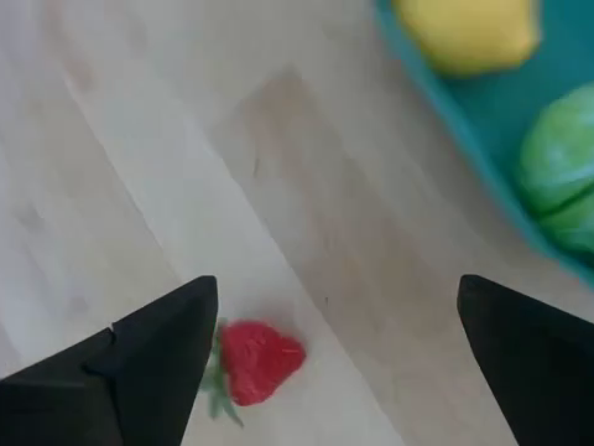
i need the depth for the red strawberry seen at (262, 359)
Answer in centimeters. Return JSON. Answer: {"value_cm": 14.7}
Tell me if the spot at (420, 281) is farther away than the spot at (103, 113). Return JSON. Answer: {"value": false}
Compute the depth of the spot at (279, 323) in camera coordinates. Answer in centimeters. Return JSON. Answer: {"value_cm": 16.9}
distance camera the spot at (15, 253)
Answer in centimeters. Return JSON. Answer: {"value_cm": 19.7}
Tell me which of the spot at (540, 260) and the spot at (223, 237) sits nearer to the lens. Return JSON. Answer: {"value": "spot at (540, 260)"}
